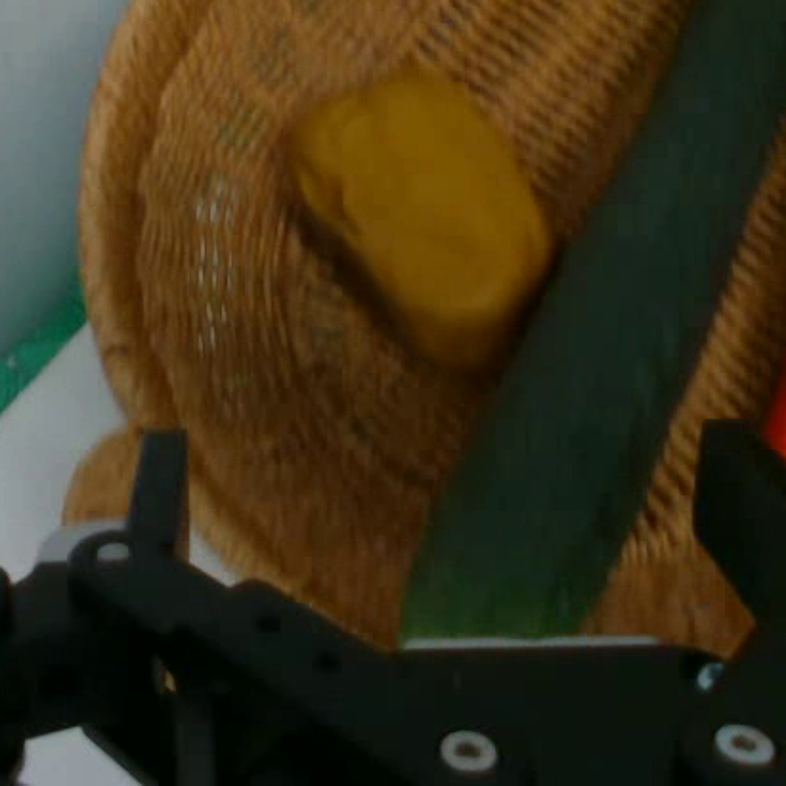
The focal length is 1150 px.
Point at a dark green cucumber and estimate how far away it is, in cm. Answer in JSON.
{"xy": [538, 509], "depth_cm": 24.7}
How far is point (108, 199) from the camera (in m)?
0.30
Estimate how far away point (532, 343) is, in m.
0.28
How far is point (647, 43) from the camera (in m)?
0.36
